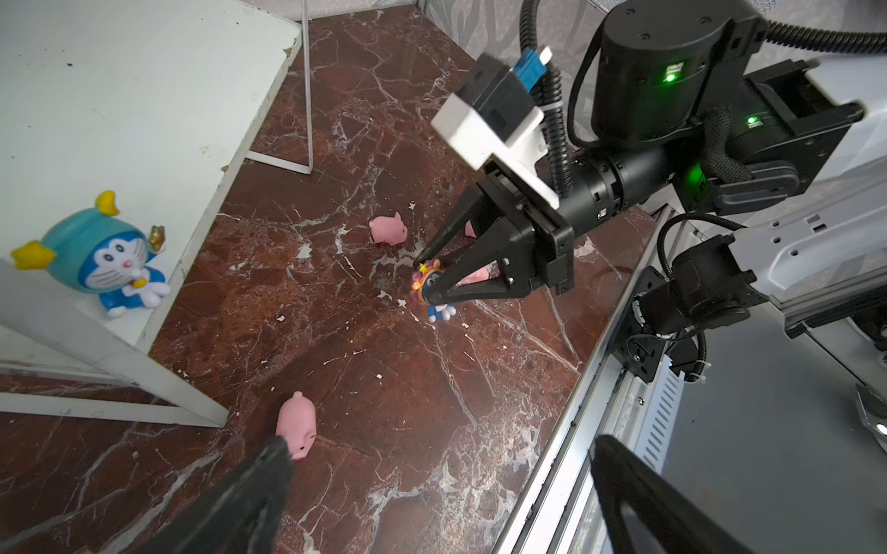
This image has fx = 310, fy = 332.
Operator: Let me know if the blue cartoon figurine near x=94, y=250 or the pink pig near x=297, y=424 is nearer to the fingertips. Answer in a sentence.
Robot: The hand is nearer to either the blue cartoon figurine near x=94, y=250 or the pink pig near x=297, y=424, and that one is the blue cartoon figurine.
